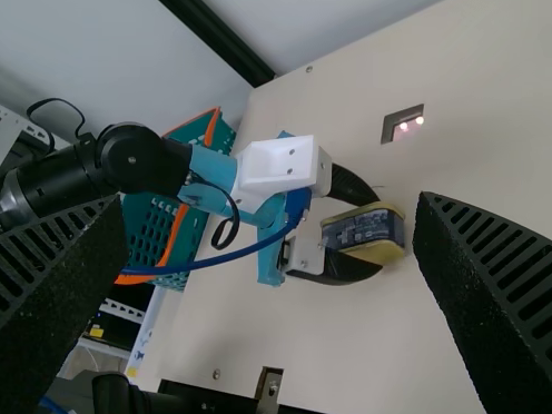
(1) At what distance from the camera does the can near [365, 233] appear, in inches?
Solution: approx. 18.7 inches
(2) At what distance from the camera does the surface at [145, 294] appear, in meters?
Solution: approx. 1.423 meters
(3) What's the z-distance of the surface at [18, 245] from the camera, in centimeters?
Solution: approx. 9.3 centimeters
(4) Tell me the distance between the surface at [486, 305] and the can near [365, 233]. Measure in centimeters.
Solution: approx. 40.0 centimeters
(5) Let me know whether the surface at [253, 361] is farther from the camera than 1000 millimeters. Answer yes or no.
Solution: no
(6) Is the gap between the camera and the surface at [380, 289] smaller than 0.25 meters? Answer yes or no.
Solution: no
